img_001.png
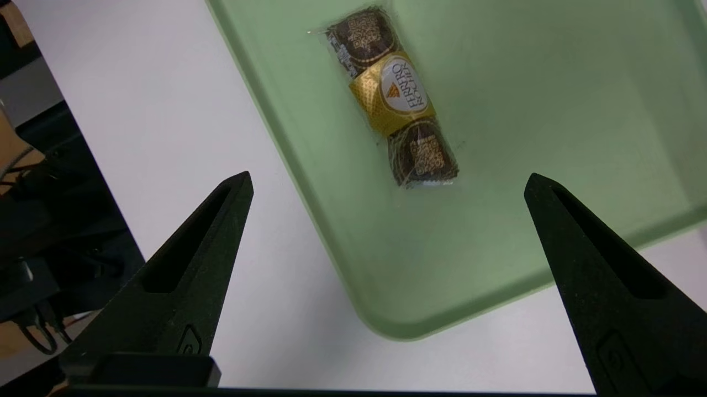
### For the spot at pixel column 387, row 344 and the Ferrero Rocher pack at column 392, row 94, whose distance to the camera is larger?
spot at pixel column 387, row 344

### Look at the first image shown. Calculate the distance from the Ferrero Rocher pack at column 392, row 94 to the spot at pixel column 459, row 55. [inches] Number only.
2.6

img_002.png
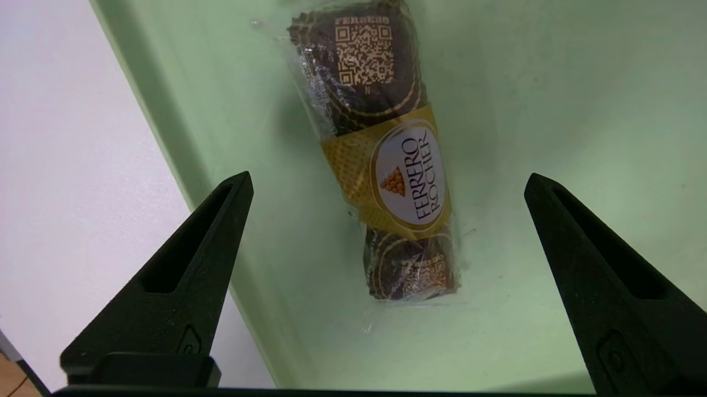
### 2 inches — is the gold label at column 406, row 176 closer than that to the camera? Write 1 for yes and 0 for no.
0

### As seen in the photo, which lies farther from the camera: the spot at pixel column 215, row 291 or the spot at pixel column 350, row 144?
spot at pixel column 350, row 144

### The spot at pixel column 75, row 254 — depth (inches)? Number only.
6.9

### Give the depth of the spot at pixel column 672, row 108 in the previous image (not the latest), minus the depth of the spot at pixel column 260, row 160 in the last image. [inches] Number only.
2.9

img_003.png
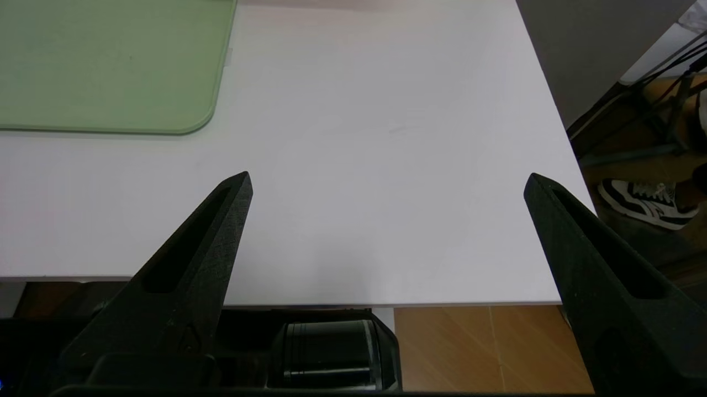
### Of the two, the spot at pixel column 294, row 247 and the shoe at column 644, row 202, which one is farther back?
shoe at column 644, row 202

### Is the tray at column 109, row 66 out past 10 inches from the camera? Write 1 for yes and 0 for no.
1

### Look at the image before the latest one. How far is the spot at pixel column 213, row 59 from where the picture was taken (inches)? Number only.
5.5

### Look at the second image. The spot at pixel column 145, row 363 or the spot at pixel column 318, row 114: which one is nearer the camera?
spot at pixel column 145, row 363

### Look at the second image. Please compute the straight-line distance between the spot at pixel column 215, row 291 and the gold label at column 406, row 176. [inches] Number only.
2.7

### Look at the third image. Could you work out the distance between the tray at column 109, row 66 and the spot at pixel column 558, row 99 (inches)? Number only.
38.0

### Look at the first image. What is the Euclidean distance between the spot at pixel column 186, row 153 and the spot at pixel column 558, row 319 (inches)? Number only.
11.6

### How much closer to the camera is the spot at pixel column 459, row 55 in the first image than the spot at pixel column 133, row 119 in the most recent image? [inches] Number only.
5.1

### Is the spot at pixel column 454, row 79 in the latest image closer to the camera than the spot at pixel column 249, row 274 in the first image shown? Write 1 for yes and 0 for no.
0

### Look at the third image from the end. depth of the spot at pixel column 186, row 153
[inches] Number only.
10.7

